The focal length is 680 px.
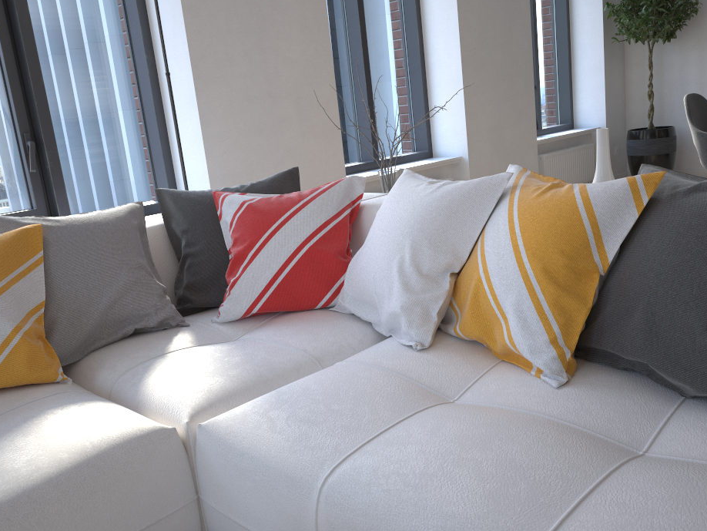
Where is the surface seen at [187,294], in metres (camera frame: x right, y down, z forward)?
(-0.56, 0.10, 2.31)

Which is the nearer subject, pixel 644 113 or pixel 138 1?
pixel 138 1

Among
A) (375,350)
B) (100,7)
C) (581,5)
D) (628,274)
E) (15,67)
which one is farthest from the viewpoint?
(581,5)

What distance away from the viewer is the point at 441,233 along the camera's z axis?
5.79ft

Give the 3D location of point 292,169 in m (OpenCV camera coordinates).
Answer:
(-0.23, -0.36, 2.57)

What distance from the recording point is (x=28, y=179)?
3390mm

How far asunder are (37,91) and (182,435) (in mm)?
2431

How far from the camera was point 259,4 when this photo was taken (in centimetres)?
375

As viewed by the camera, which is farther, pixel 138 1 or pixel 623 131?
pixel 623 131

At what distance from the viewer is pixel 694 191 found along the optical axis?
141 cm

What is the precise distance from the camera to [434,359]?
164cm

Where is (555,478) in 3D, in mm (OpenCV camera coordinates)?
(324, 341, 1095)

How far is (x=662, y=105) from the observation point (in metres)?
6.75

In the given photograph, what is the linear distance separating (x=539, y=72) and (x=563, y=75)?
0.36m

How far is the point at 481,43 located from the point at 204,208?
352 centimetres

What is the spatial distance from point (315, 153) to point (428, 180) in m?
2.17

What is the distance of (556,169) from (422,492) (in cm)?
552

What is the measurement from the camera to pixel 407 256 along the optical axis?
5.84 feet

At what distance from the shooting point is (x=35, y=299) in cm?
189

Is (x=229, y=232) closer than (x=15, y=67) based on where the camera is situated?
Yes

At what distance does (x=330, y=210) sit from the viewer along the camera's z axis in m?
2.23

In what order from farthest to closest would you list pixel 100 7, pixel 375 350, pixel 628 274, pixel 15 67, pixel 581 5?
pixel 581 5
pixel 100 7
pixel 15 67
pixel 375 350
pixel 628 274

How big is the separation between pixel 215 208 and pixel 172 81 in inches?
61.3
